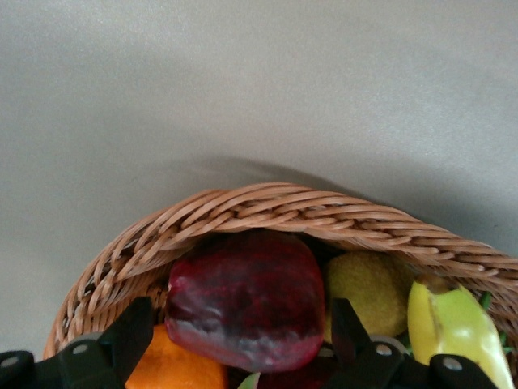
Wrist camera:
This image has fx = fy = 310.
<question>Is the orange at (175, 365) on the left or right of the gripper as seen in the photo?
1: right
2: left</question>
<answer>2</answer>
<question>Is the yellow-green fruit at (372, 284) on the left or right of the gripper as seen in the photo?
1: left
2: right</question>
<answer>2</answer>
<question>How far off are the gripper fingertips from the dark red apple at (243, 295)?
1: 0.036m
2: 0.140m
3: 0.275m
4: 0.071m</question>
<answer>1</answer>
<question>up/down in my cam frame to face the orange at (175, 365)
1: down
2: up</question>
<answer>1</answer>
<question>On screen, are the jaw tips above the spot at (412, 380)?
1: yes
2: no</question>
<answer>1</answer>
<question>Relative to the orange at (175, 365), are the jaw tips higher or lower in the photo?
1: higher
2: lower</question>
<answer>1</answer>
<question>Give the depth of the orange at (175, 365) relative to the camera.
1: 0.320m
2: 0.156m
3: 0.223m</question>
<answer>2</answer>
